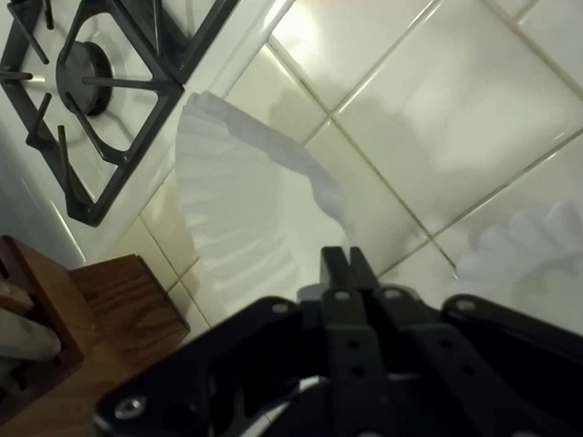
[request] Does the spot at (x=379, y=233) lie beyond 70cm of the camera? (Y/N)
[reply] N
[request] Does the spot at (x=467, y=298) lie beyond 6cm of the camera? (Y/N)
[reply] Y
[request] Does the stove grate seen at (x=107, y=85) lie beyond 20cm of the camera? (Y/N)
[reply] Y
